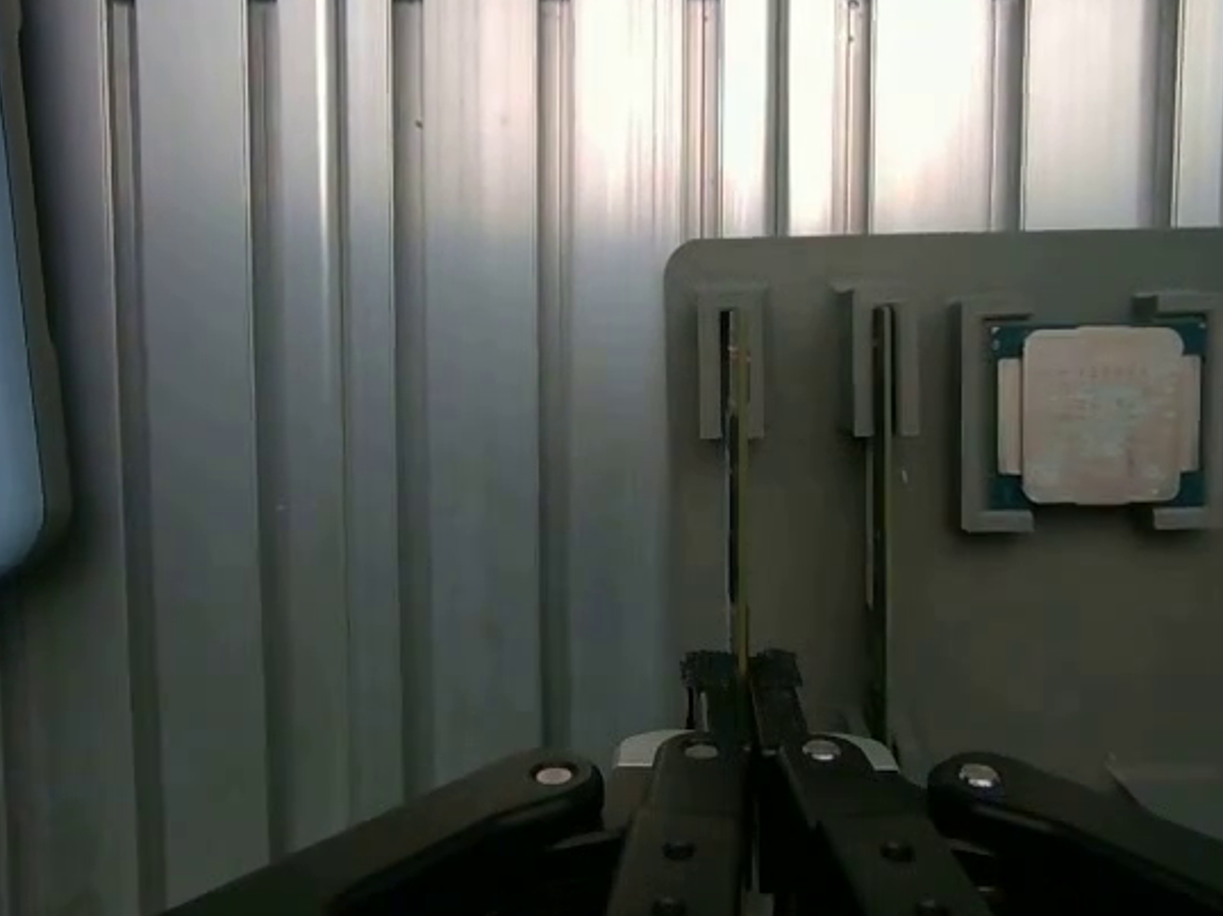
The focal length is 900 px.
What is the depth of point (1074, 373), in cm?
21.7
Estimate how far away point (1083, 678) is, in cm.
23.4
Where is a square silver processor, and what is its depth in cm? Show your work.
Location: (1096, 401)
Opposite edges: (999, 414), (1199, 414)
Span in pixels = 1199 − 999 = 200 px
True span ≈ 4.9 cm
Depth = focal length × true span ÷ span in pixels = 900 × 4.9 ÷ 200 = 22.1 cm
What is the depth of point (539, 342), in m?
0.24
